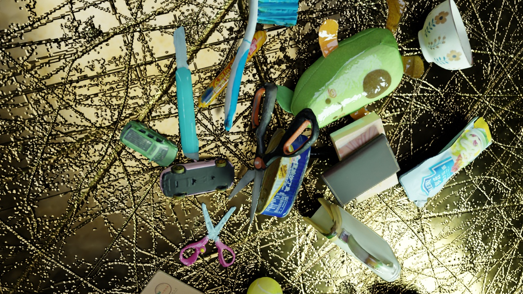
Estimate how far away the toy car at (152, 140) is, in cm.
57.9
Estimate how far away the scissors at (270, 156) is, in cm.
57.9
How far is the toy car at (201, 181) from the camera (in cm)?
61.0
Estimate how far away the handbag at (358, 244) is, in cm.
63.0
